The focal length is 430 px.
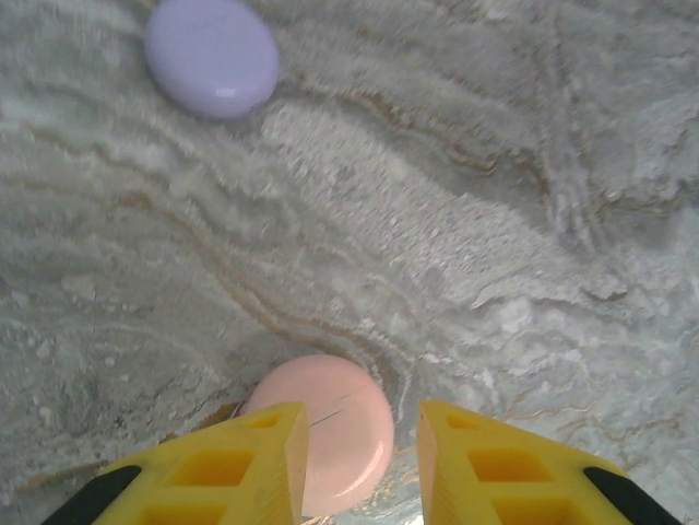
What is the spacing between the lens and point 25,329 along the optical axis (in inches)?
5.04

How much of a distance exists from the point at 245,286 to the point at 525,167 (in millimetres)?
174

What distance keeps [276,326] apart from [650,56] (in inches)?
14.79

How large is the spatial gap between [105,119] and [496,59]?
215 mm

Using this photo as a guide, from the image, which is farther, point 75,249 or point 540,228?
point 540,228

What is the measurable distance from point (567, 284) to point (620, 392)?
0.214 ft

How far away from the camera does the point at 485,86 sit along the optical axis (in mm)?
246

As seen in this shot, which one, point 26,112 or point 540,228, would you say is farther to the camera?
point 540,228

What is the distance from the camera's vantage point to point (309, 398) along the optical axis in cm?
13.6

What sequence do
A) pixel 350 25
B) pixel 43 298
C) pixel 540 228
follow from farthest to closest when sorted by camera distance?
pixel 540 228 > pixel 350 25 > pixel 43 298

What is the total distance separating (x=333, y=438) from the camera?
133 mm

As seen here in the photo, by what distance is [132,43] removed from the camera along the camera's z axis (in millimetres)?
163

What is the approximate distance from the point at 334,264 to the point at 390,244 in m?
0.029

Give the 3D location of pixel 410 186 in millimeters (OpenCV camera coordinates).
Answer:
(26, -36, 204)

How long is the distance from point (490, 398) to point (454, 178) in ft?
0.353

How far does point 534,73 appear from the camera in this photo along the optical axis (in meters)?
0.269

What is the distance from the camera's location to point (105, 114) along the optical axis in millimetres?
153

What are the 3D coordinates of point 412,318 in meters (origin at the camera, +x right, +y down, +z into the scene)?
(0.025, 0.024, 0.187)

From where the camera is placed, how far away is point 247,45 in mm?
163

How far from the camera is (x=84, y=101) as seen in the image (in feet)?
0.495

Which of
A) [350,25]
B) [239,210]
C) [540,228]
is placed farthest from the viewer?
[540,228]

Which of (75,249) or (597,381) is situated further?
(597,381)

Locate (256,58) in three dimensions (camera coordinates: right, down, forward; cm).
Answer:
(-3.8, -7.9, 16.4)
